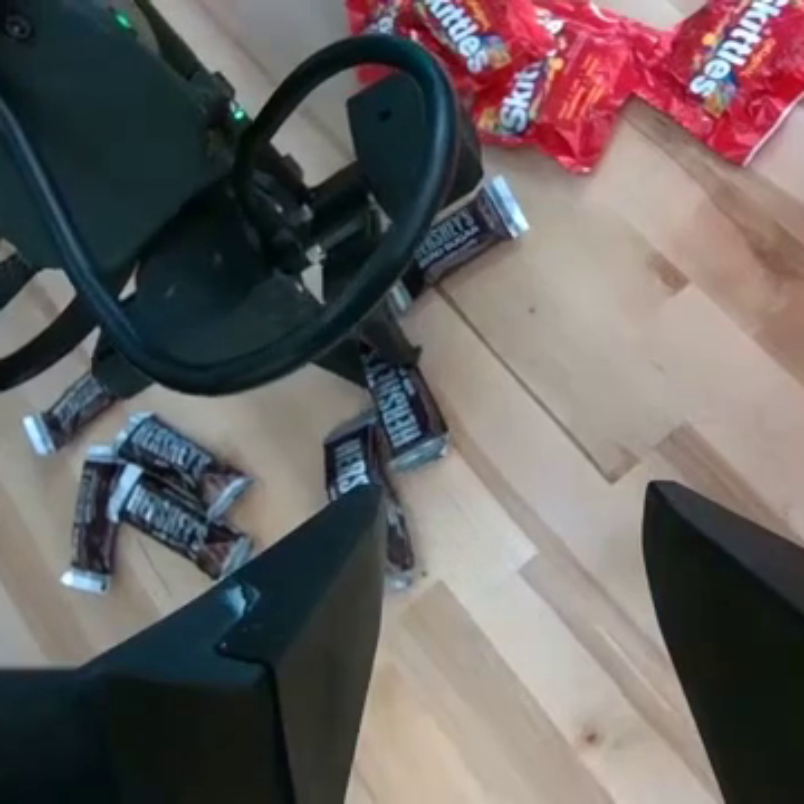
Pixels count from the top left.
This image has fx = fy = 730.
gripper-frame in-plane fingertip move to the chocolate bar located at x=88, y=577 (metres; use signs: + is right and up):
[-0.213, -0.171]
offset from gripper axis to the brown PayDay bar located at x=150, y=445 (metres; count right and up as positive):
[-0.177, -0.103]
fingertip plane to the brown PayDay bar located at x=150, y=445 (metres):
0.252
